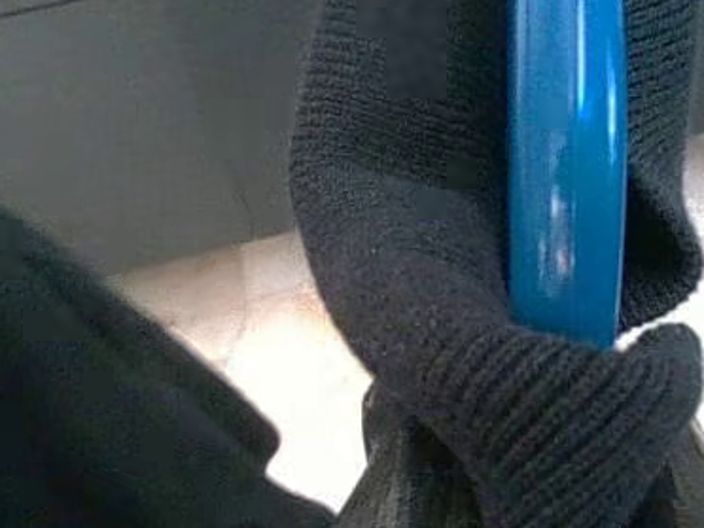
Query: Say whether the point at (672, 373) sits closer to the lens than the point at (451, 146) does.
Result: yep
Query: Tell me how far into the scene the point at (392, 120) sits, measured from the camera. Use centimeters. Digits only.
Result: 9.3
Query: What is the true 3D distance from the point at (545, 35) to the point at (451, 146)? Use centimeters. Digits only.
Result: 1.9
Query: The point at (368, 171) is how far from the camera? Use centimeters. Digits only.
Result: 9.3
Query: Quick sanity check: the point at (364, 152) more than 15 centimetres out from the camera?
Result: nope
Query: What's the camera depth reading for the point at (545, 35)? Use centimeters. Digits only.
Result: 7.5
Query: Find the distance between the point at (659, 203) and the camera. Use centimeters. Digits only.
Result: 8.0
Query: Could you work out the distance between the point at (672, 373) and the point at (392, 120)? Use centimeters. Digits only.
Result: 4.9
